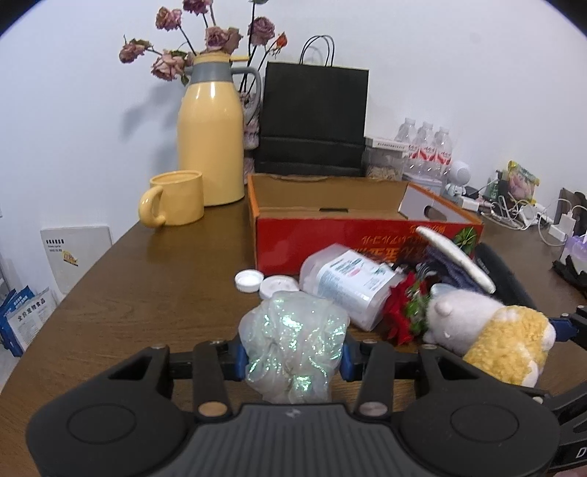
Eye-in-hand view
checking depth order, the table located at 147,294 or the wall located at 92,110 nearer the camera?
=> the table
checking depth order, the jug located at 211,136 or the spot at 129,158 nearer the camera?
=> the jug located at 211,136
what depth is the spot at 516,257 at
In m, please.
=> 0.410m
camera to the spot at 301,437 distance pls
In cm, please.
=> 5.0cm
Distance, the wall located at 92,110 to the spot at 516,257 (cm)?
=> 121.9cm
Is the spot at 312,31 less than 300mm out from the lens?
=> no
